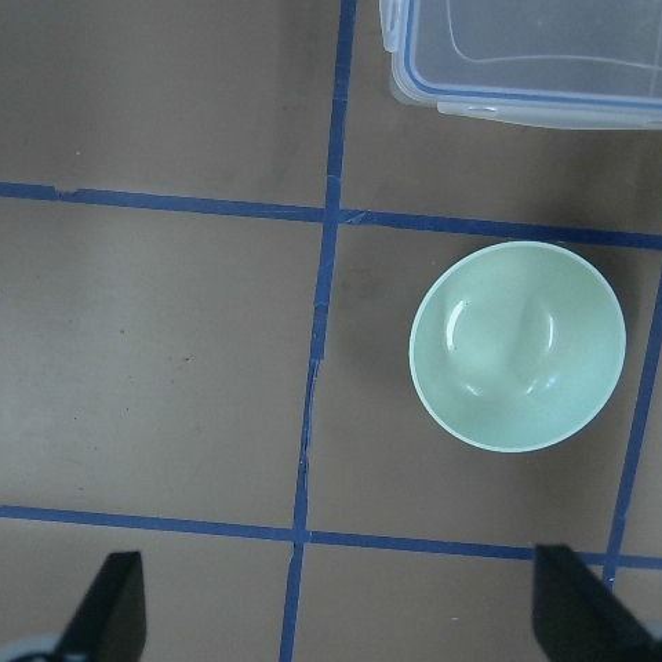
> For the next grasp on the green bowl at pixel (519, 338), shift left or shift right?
My answer: right.
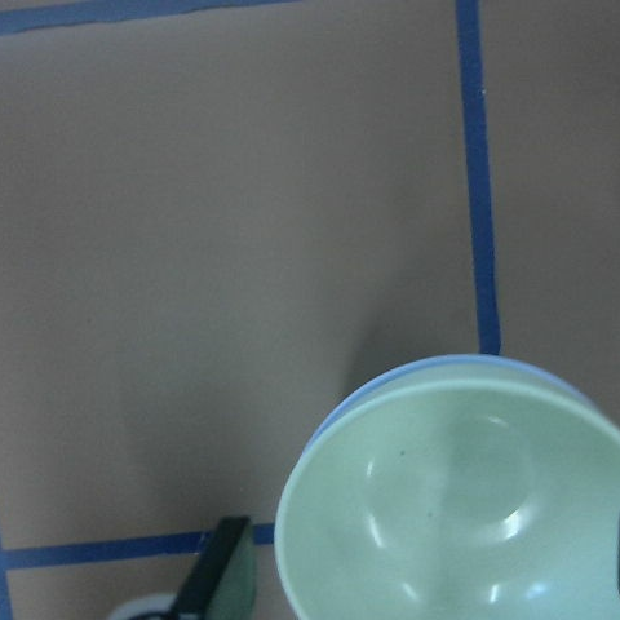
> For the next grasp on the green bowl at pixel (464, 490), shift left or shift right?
My answer: right.
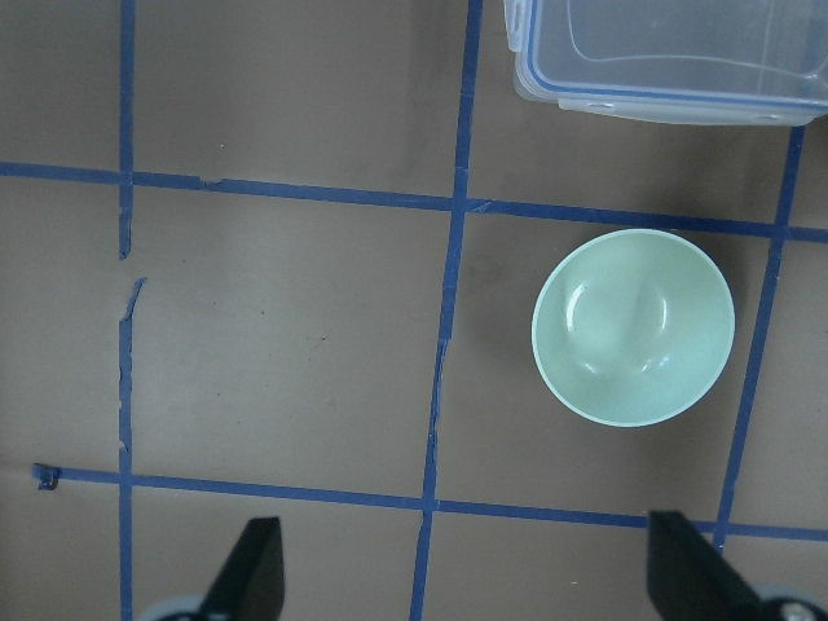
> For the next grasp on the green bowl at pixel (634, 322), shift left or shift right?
My answer: right.
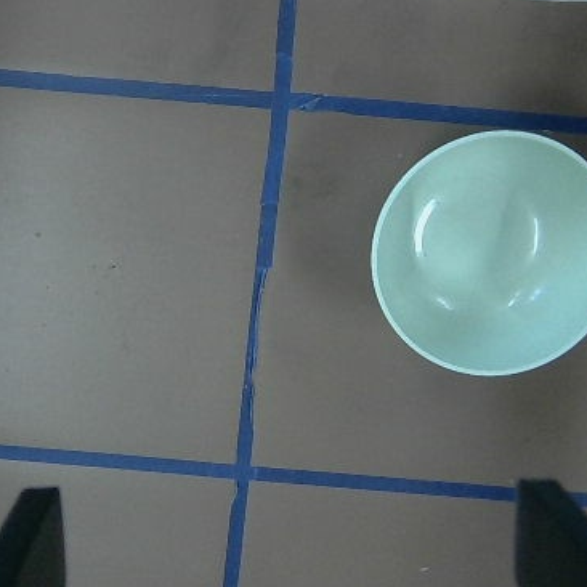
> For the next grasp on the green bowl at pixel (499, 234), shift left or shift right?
My answer: right.
